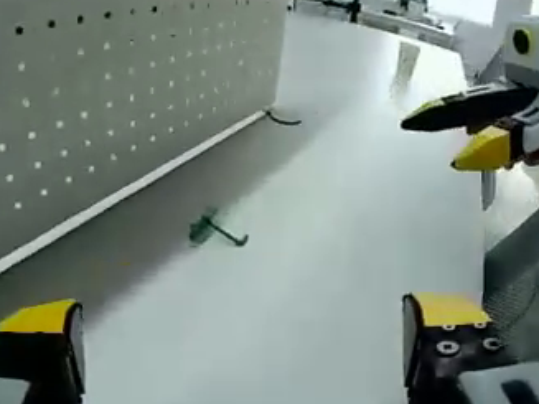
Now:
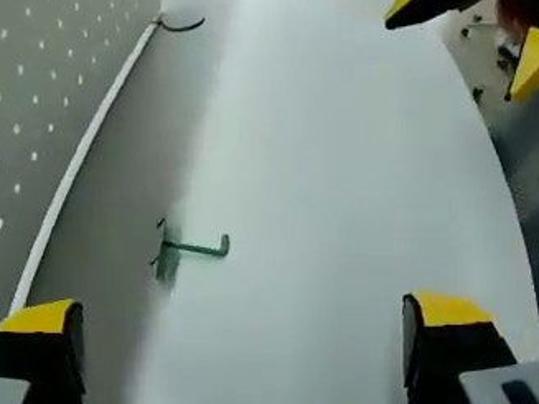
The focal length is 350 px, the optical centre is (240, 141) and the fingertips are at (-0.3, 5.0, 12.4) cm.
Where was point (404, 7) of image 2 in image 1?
[417, 115]
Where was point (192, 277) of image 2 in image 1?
[213, 246]
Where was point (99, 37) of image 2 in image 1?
[211, 103]
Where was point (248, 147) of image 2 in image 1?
[290, 199]
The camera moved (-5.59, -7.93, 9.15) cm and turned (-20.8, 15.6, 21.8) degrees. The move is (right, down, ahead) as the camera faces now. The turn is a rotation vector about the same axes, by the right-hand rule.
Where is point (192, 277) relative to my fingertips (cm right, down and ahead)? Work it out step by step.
Match in image 1: (213, 246)
Lens distortion: small
Without the rotation = (213, 246) rotated by (20.8, -15.6, -21.8) degrees = (136, 141)
Disparity in y = 141 - 277 = -136 px
Pixels from centre = 141 - 141 = 0 px
Depth = (focal length · move down - pixels from centre · move ahead) / disparity = (350 · (-7.93) - 0 · 9.15) / (-136) = (-2775.5 - 0) / (-136) = -2775.5 / (-136) = 20.4 cm
Right of the camera ≈ -3.0 cm
Down from the camera ≈ 8.5 cm
Offset = (right, down, depth) - fingertips = (-3.0, 8.5, 20.4) - (-0.3, 5.0, 12.4) = (-2.7, 3.5, 8.0) cm
If I closed now, would that point be between the fingertips? no
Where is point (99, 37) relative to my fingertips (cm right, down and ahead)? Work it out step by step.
Match in image 1: (211, 103)
Lens distortion: too large to triangulate
Estimated depth ≈ 27.3 cm
Right of the camera ≈ -12.0 cm
Down from the camera ≈ -8.9 cm
Offset = (right, down, depth) - fingertips = (-12.0, -8.9, 27.3) - (-0.3, 5.0, 12.4) = (-11.7, -13.9, 14.9) cm
If I closed now, would that point be between the fingertips? no
